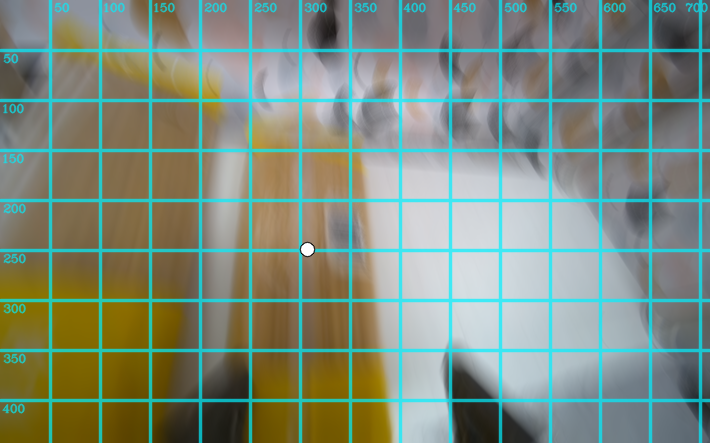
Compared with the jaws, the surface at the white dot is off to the left.
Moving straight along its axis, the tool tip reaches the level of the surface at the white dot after six centimetres.
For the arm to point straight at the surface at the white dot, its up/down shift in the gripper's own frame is two centimetres up.
